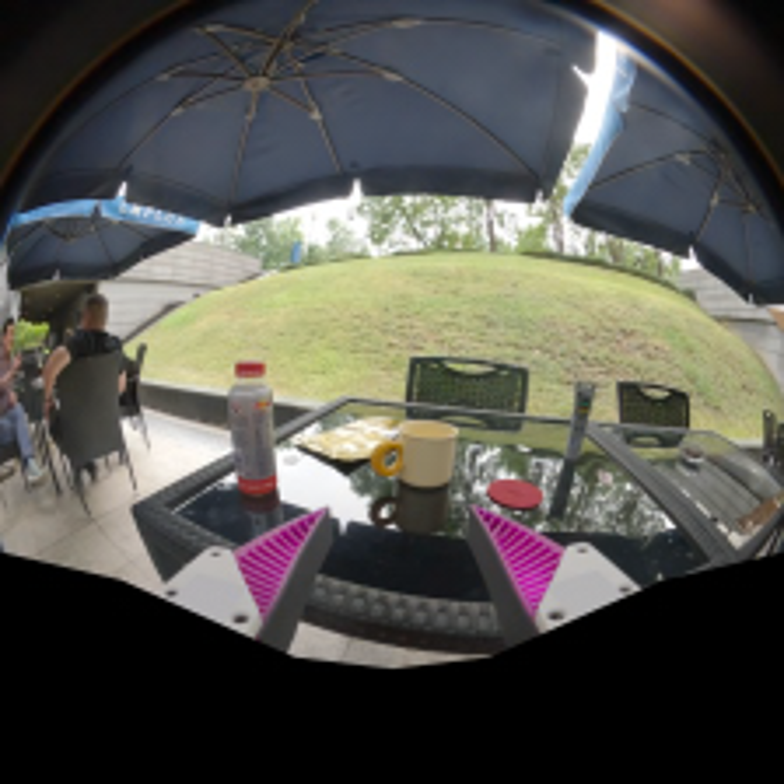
### Suppose the bottle located at (250, 421) is pushed on its right side, camera view. Does it slide toward the cup located at (421, 449)?
No

### To list the cup located at (421, 449) after the bottle located at (250, 421) when naming things across the image from one edge to the other, which edge, left or right, do you begin at?
Left

